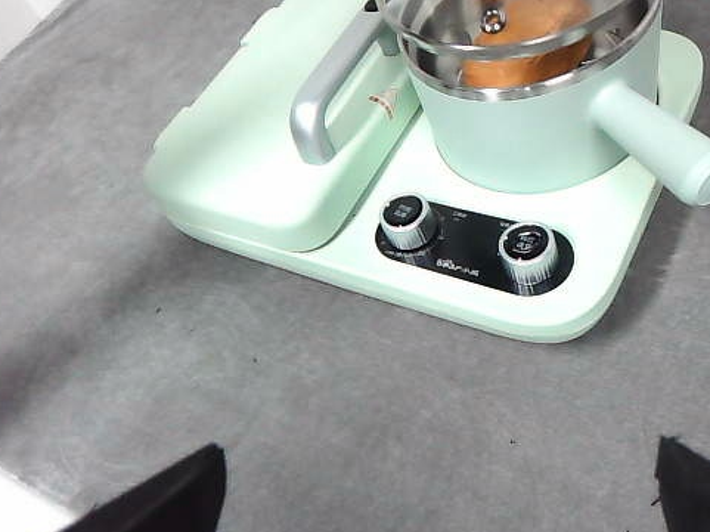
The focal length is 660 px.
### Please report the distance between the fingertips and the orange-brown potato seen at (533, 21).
32.8 centimetres.

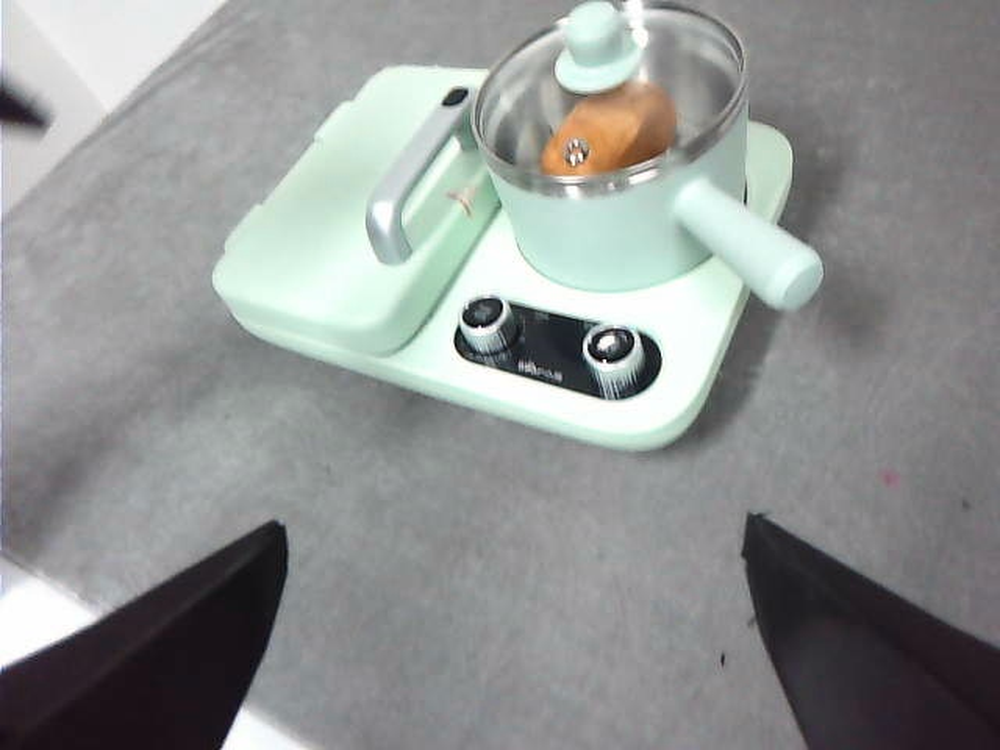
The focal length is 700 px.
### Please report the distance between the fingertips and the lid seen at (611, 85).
32.0 centimetres.

